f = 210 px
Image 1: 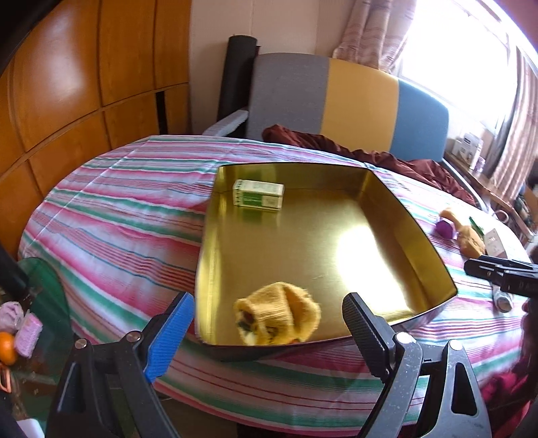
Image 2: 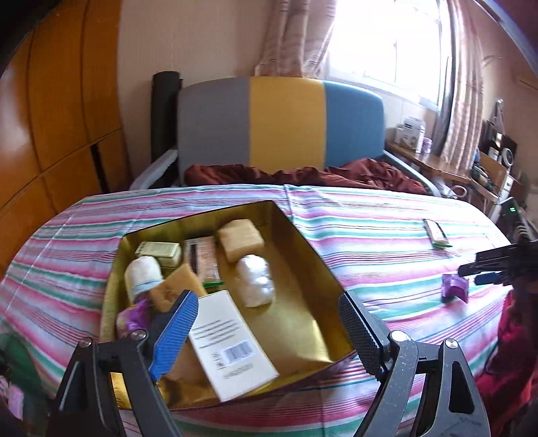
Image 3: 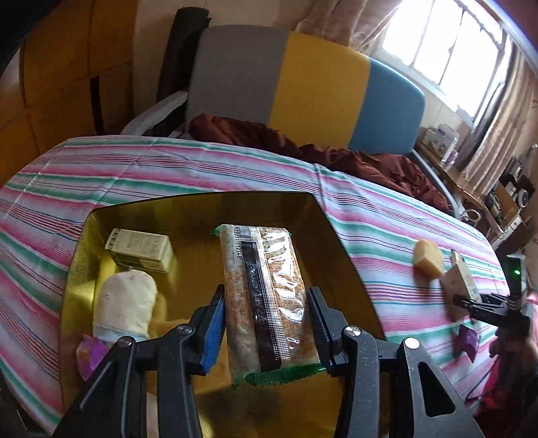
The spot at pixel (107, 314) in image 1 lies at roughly 16.4 cm from the camera.
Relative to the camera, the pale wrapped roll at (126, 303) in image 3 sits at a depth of 13.1 cm.
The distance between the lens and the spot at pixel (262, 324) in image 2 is 23.0 cm.
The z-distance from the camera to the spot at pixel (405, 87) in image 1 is 67.0 cm.
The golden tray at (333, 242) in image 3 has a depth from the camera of 21.5 cm.
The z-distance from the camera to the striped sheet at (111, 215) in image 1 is 28.7 cm.
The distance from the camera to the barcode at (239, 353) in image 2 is 14.3 cm.
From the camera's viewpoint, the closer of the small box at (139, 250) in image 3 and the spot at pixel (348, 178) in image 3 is the small box at (139, 250) in image 3.
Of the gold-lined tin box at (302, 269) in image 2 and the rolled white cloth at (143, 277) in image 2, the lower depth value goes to the rolled white cloth.
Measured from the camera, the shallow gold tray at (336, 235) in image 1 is 27.8 cm away.
